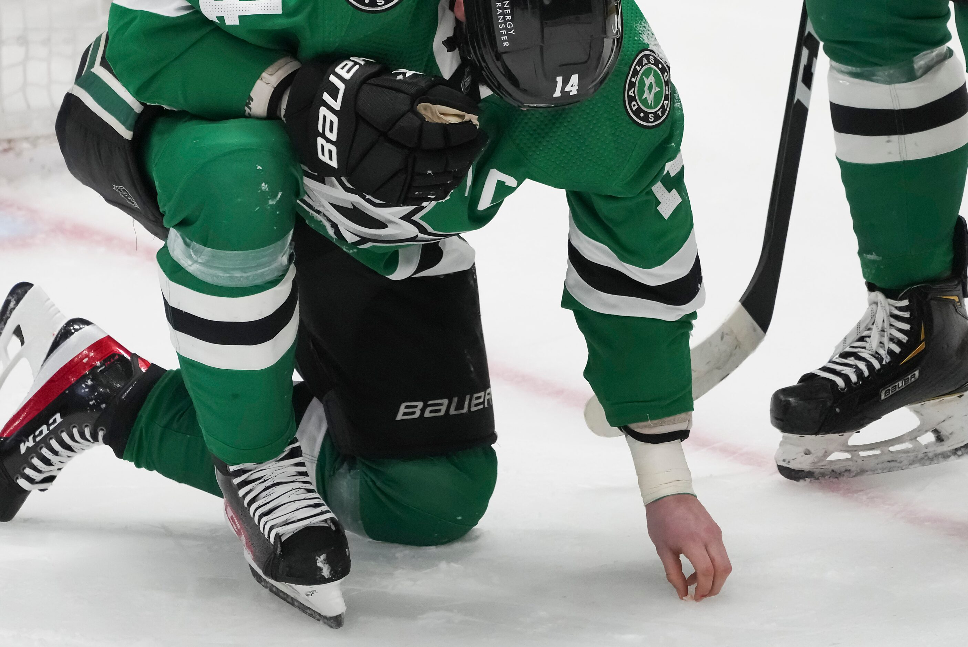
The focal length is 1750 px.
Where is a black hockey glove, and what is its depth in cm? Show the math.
Position in the image: (382, 130)
Endpoints: (287, 101), (475, 157)
Apparent span = √((475 − 287)² + (157 − 101)²) = 196 px
Actual span ≈ 25.6 cm
Distance = focal length × actual span ÷ apparent span = 1750 × 25.6 ÷ 196 = 228.6 cm
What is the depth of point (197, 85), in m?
2.382
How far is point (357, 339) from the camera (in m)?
2.861
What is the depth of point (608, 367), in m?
2.636
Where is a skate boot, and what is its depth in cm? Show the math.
Position in the image: (288, 534)
Endpoints: (250, 464), (339, 625)
Apparent span = √((339 − 250)² + (625 − 464)²) = 184 px
Actual span ≈ 26.3 cm
Distance = focal length × actual span ÷ apparent span = 1750 × 26.3 ÷ 184 = 250.1 cm
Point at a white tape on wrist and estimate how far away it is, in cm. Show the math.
Position in the image: (660, 469)
Endpoints: (627, 436), (692, 494)
Apparent span = √((692 − 627)² + (494 − 436)²) = 87 px
Actual span ≈ 13.0 cm
Distance = focal length × actual span ÷ apparent span = 1750 × 13.0 ÷ 87 = 261.5 cm
